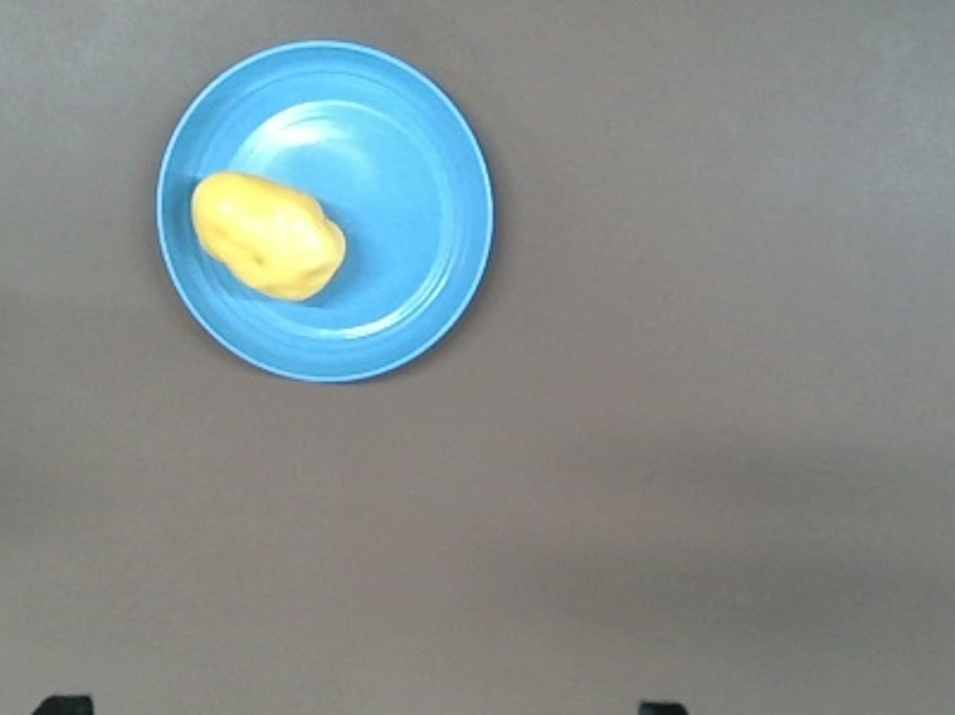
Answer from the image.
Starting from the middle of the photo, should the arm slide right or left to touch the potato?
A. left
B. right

A

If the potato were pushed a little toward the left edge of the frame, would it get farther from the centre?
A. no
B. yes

B

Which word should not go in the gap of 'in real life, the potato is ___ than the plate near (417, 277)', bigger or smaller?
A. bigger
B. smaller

A

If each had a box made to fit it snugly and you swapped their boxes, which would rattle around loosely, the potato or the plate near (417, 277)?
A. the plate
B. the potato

B

